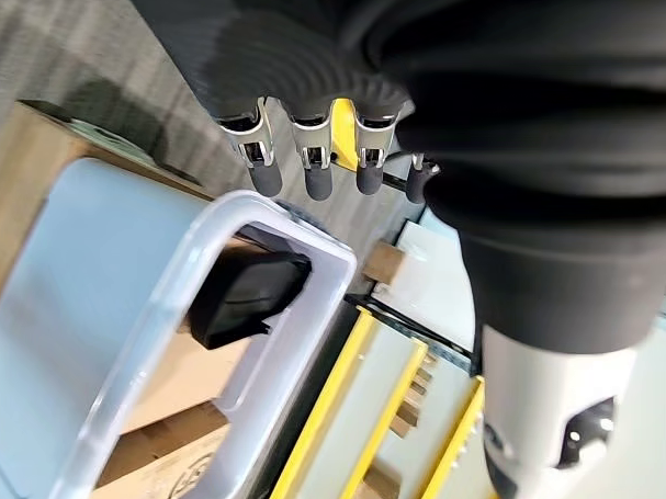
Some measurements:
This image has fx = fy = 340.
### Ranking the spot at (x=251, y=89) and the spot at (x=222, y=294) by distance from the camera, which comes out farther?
the spot at (x=222, y=294)

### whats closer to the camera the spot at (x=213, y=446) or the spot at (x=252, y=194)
the spot at (x=252, y=194)

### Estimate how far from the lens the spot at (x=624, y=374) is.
about 0.062 metres

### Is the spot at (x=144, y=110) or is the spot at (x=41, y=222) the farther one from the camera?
the spot at (x=144, y=110)

